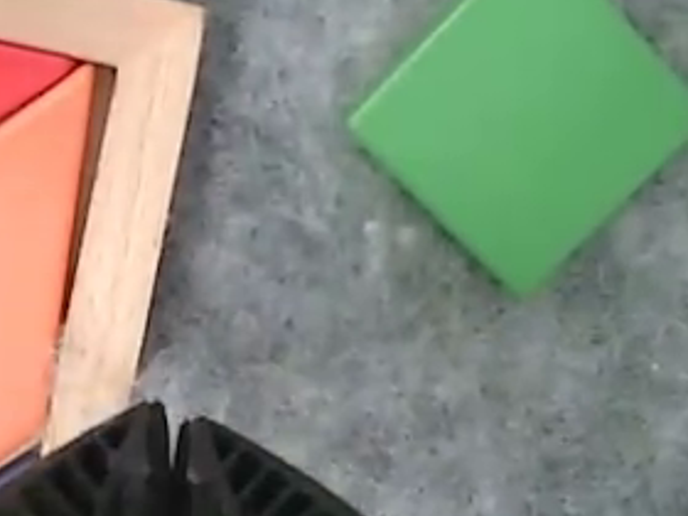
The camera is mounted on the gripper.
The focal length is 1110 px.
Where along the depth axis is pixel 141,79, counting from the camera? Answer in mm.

142 millimeters.

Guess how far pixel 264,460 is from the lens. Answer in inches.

4.7 inches.

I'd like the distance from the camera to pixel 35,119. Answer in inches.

5.5 inches.

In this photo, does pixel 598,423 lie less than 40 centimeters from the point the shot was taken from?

Yes.

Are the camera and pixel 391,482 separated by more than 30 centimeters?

No.

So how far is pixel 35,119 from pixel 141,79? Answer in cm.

1.5 centimeters.

